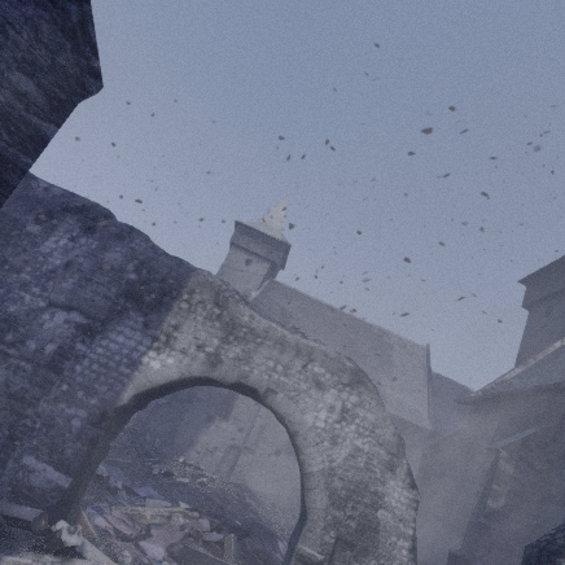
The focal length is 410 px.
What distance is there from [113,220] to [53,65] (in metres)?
2.89

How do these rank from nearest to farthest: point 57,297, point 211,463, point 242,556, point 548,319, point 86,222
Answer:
point 57,297 < point 86,222 < point 242,556 < point 548,319 < point 211,463

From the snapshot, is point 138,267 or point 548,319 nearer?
point 138,267

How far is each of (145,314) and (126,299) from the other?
1.26 ft

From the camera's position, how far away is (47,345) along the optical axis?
581 cm

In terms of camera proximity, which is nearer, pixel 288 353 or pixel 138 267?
pixel 288 353

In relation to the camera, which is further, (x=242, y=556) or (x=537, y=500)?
(x=537, y=500)

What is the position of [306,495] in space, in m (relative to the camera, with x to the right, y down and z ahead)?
(0.29, 2.65, 5.09)

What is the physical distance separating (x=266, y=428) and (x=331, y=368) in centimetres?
1858

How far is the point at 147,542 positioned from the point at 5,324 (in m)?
4.59

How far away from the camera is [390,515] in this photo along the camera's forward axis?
5.00 meters

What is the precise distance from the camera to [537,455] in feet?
36.6

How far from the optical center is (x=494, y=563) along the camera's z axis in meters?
10.1

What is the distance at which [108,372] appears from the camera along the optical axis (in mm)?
5680

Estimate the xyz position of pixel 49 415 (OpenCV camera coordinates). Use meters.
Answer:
(-3.11, 1.78, 5.46)

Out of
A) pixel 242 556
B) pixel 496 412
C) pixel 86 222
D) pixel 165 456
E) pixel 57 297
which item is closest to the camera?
pixel 57 297

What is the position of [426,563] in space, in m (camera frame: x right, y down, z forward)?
(4.89, 9.56, 13.99)

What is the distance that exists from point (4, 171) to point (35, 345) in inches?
113

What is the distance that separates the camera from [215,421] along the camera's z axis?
22771mm

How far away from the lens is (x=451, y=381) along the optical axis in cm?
2873

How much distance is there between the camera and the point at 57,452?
5.28 m

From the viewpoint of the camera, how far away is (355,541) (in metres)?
4.88

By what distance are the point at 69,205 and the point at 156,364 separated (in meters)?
3.09
